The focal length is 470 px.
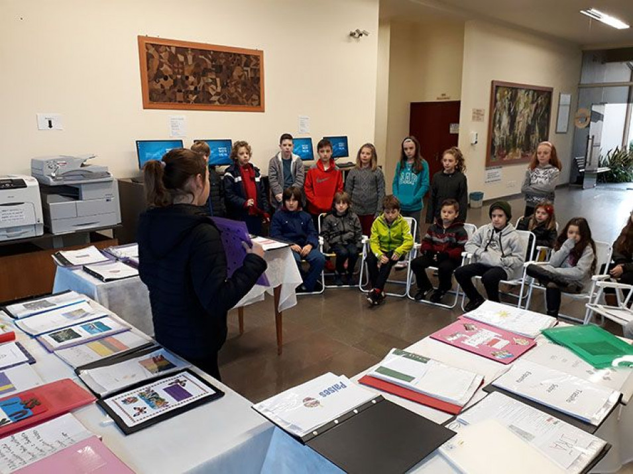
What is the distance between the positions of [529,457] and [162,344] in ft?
4.24

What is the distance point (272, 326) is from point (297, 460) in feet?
8.43

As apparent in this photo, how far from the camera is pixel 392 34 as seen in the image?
8.80 m

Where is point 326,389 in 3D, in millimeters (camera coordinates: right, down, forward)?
(30, 456, 1415)

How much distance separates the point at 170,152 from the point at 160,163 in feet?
0.17

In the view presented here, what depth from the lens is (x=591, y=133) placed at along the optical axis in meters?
12.5

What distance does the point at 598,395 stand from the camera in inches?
57.8

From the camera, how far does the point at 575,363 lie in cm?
171

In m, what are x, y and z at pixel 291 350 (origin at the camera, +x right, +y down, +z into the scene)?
(-0.17, 0.80, 3.33)

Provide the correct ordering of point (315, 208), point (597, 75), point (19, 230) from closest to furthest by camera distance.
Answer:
point (19, 230), point (315, 208), point (597, 75)

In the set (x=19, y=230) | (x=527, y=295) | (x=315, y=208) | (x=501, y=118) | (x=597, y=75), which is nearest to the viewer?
(x=19, y=230)

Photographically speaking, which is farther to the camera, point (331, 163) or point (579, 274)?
point (331, 163)

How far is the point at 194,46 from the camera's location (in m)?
4.90

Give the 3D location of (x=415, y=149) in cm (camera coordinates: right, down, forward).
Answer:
(104, -92, 498)

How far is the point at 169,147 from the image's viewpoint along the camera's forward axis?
476cm

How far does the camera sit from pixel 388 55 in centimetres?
813

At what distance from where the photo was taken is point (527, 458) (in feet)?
3.75

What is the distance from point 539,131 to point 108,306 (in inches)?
421

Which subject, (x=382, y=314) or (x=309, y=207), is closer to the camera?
(x=382, y=314)

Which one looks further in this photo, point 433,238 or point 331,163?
point 331,163

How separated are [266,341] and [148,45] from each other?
10.2 feet

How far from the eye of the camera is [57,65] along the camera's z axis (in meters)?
4.06

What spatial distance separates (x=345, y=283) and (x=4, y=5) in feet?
12.2
